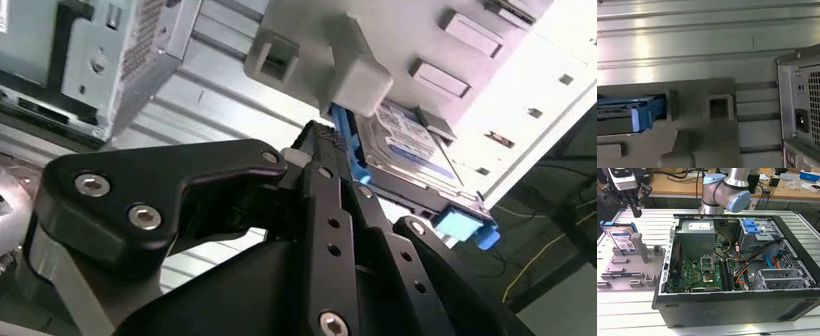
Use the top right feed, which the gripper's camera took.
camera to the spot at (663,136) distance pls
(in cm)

36.6 centimetres

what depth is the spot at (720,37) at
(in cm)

37.9 centimetres

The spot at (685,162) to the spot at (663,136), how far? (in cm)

14.2 centimetres

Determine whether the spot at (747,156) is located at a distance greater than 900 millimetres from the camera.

no

